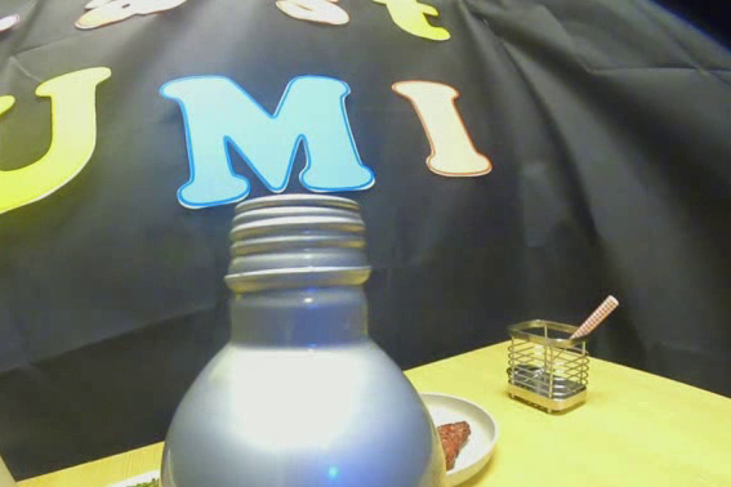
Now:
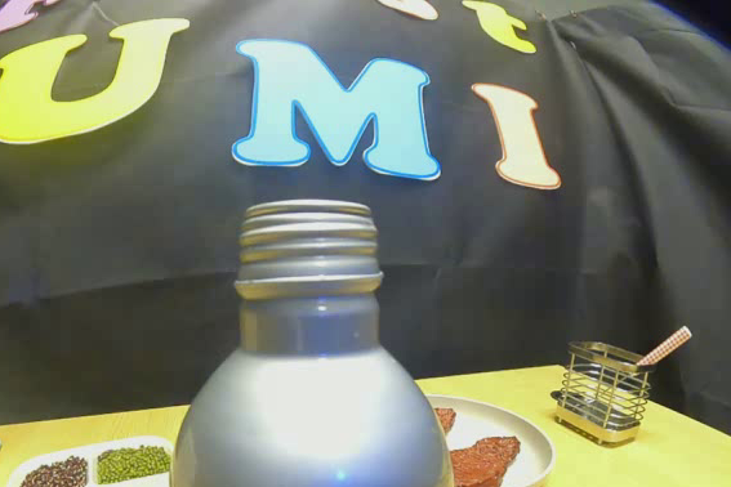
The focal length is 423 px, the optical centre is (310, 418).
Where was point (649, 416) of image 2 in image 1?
[596, 379]
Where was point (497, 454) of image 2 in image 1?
[449, 439]
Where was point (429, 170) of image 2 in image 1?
[364, 180]
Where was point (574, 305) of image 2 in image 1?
[523, 279]
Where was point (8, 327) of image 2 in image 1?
[13, 394]
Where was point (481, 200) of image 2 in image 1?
[417, 198]
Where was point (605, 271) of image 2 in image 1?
[550, 242]
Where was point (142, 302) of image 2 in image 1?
[125, 349]
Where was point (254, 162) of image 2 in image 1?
[200, 205]
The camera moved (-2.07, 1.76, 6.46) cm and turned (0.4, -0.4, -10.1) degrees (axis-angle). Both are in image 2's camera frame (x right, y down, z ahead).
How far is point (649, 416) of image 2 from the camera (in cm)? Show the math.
Match in image 1: (596, 379)
Lens distortion: too large to triangulate
Estimated depth ~ 41.3 cm
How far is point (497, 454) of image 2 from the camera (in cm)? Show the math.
Match in image 1: (449, 439)
Lens distortion: too large to triangulate
Estimated depth ~ 31.4 cm
